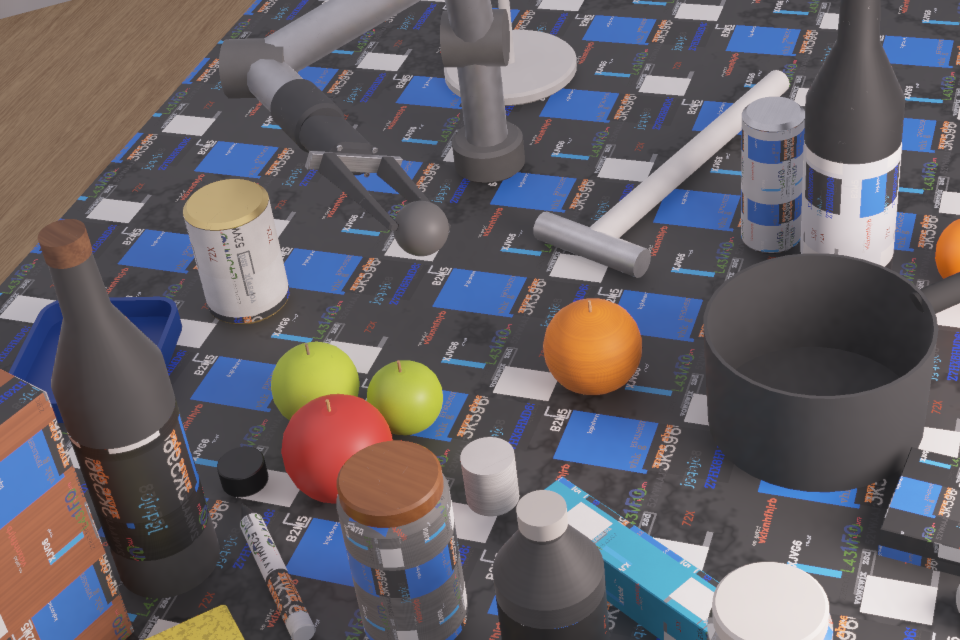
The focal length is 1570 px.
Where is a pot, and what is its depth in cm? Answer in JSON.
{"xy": [821, 352], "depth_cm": 127.1}
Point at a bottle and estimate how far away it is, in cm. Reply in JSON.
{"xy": [126, 429], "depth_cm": 104.0}
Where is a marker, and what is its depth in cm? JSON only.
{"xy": [276, 575], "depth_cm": 112.3}
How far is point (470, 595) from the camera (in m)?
1.113
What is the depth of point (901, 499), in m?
1.105
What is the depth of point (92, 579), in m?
1.065
